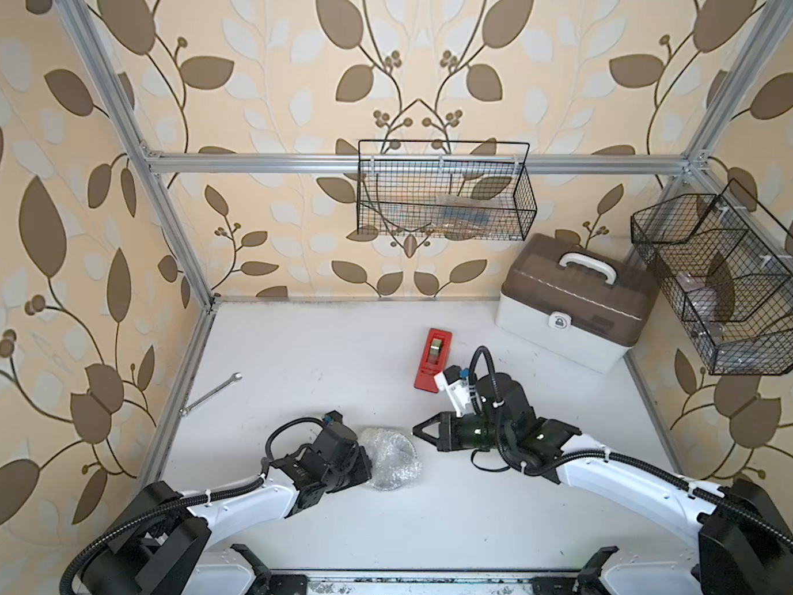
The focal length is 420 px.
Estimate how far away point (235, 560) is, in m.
0.63
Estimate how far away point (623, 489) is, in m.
0.50
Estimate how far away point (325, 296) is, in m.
1.26
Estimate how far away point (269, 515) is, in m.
0.58
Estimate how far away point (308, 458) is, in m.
0.69
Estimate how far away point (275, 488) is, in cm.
58.8
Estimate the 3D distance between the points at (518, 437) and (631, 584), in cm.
24.4
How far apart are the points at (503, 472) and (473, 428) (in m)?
0.08
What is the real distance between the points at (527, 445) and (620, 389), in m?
0.57
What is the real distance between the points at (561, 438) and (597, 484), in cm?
8.0
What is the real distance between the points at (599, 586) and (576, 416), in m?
0.41
